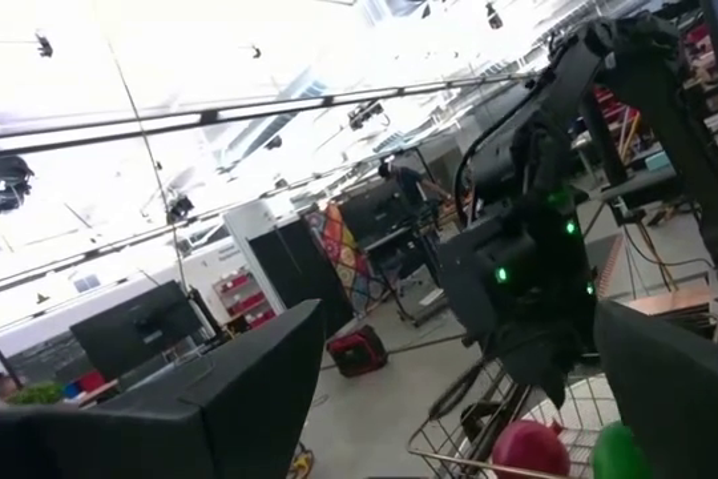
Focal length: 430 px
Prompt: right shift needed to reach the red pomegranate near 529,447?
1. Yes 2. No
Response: 1.

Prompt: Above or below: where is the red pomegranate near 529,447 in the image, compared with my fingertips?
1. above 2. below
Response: 2.

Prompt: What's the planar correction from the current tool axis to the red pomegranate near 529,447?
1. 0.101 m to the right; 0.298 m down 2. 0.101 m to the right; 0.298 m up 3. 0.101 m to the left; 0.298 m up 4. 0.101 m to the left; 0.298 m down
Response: 1.

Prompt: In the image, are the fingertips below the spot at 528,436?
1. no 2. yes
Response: 1.

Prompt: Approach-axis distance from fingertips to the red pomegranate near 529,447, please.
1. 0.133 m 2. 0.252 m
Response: 2.

